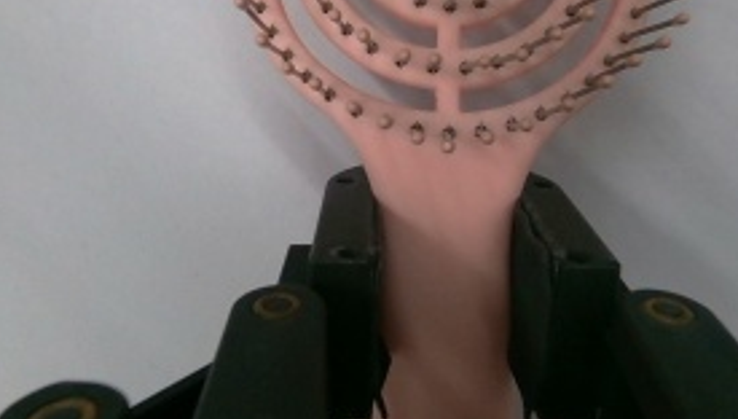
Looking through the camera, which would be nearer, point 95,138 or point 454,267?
point 454,267

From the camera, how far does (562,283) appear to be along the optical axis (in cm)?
6.8

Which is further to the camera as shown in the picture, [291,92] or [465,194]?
[291,92]

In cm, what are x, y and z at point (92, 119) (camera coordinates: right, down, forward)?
(-6.0, -2.0, 12.7)

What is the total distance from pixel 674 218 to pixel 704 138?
0.018 metres

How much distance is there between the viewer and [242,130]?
124 millimetres

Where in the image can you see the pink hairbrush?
(444,9)

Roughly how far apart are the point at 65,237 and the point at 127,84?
0.036 metres

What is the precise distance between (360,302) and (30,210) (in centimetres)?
9.5

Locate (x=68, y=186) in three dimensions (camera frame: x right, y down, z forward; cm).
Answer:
(-6.6, -0.5, 12.8)

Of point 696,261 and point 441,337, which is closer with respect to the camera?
point 441,337

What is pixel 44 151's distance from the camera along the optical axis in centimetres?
12.8

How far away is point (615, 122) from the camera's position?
11.8 cm

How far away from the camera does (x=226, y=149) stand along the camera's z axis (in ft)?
0.409

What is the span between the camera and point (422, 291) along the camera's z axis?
0.083 meters

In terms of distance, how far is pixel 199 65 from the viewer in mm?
124

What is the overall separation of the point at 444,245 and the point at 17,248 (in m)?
0.101

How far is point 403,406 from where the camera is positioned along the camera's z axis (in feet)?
0.284
